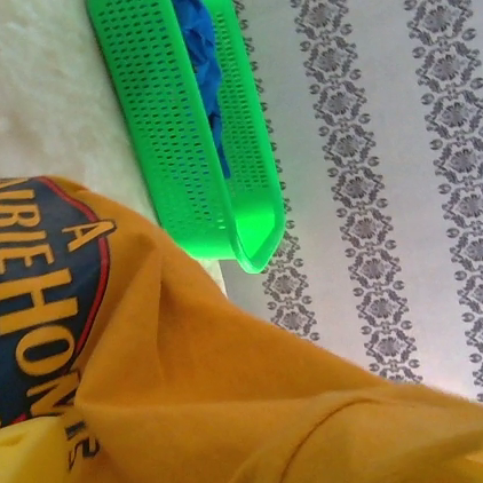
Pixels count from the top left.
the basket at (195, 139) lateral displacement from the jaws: 0.4 cm to the right
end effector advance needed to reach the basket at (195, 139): 38.9 cm
